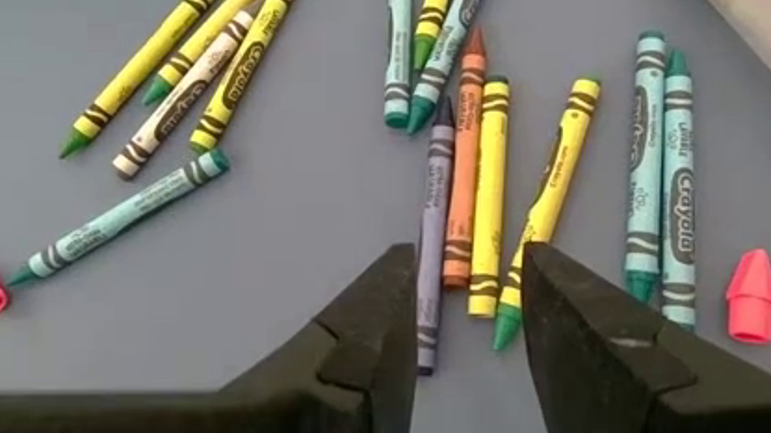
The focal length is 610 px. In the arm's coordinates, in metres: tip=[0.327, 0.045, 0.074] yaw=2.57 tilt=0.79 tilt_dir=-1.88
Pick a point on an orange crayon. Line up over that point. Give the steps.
Orange crayon: at (457, 249)
Spot straight below the gripper: (516, 337)
Gap right in the picture ~ -0.015 m
Gap up in the picture ~ 0.026 m
Picture right, in the arm's axes = (cos(yaw), sin(yaw)) = (cos(2.57), sin(2.57)) = (-0.841, 0.541)
Picture up, in the arm's axes = (-sin(yaw), cos(yaw)) = (-0.541, -0.841)
Move = gap right * picture right + gap up * picture up = -0.015 * (-0.841, 0.541) + 0.026 * (-0.541, -0.841) = (-0.001, -0.030) m
Target = tip + move = (0.327, 0.045) + (-0.001, -0.030) = (0.326, 0.015) m
Distance to move = sqrt((-0.001)**2 + (-0.030)**2) = 0.030 m
Lined up before the move (within 0.02 m)? 0.030 >= 0.02, so no
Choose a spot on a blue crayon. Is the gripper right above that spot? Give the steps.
Blue crayon: at (465, 2)
Spot straight below the gripper: (516, 337)
Gap right in the picture ~ -0.010 m
Gap up in the picture ~ 0.117 m
Picture right, in the arm's axes = (cos(yaw), sin(yaw)) = (cos(2.57), sin(2.57)) = (-0.841, 0.541)
Picture up, in the arm's axes = (-sin(yaw), cos(yaw)) = (-0.541, -0.841)
Move = gap right * picture right + gap up * picture up = -0.010 * (-0.841, 0.541) + 0.117 * (-0.541, -0.841) = (-0.055, -0.104) m
Target = tip + move = (0.327, 0.045) + (-0.055, -0.104) = (0.272, -0.059) m
Distance to move = sqrt((-0.055)**2 + (-0.104)**2) = 0.118 m
Lined up (within 0.02 m)? 0.118 >= 0.02, so no
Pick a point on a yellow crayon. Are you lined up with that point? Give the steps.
Yellow crayon: at (99, 114)
Spot straight below the gripper: (516, 337)
Gap right in the picture ~ -0.157 m
Gap up in the picture ~ 0.088 m
Picture right, in the arm's axes = (cos(yaw), sin(yaw)) = (cos(2.57), sin(2.57)) = (-0.841, 0.541)
Picture up, in the arm's axes = (-sin(yaw), cos(yaw)) = (-0.541, -0.841)
Move = gap right * picture right + gap up * picture up = -0.157 * (-0.841, 0.541) + 0.088 * (-0.541, -0.841) = (0.084, -0.159) m
Target = tip + move = (0.327, 0.045) + (0.084, -0.159) = (0.411, -0.114) m
Distance to move = sqrt(0.084**2 + (-0.159)**2) = 0.180 m
Lined up (within 0.02 m)? 0.180 >= 0.02, so no
